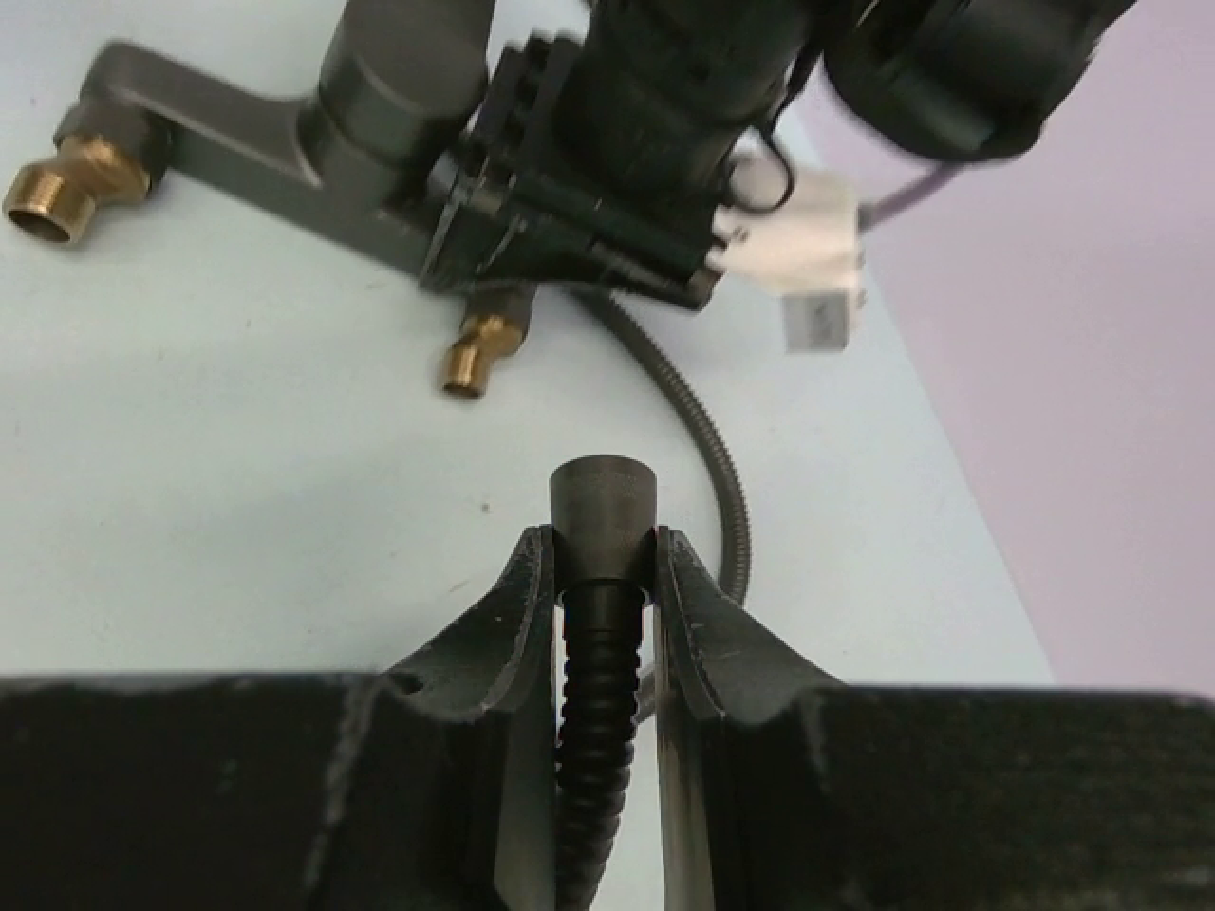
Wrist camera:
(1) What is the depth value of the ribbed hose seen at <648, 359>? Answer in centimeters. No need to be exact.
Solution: Around 40 cm.
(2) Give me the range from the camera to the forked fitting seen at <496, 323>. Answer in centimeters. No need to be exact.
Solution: The forked fitting seen at <496, 323> sits about 31 cm away.
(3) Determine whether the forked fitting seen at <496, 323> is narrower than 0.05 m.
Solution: Yes
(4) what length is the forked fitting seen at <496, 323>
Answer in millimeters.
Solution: Best guess, 49 mm.
